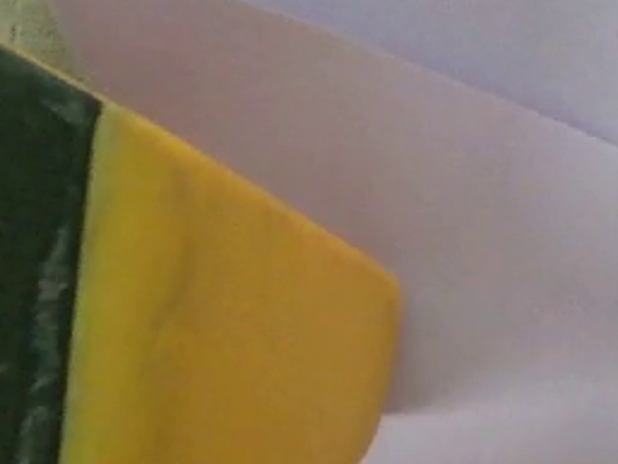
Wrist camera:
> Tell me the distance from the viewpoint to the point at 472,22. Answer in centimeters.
7.5 centimeters
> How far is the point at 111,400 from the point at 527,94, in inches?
1.7 inches
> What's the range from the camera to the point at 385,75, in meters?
0.080 meters
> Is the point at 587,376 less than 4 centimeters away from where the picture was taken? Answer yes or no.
no
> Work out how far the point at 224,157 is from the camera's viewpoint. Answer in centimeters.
8.9 centimeters
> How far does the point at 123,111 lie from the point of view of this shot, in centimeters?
4.4 centimeters
